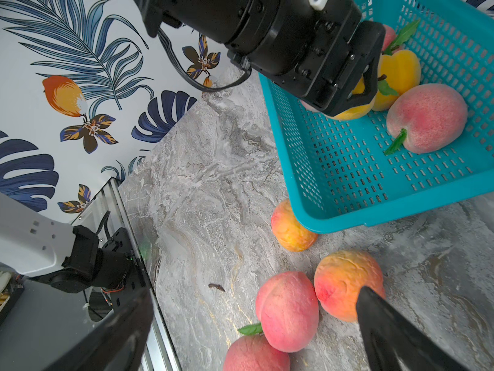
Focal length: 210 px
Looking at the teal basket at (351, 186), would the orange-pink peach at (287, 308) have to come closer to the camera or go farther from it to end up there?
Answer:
farther
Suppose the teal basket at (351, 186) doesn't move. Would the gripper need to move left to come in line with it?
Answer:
no
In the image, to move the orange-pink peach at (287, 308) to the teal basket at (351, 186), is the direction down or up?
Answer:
up
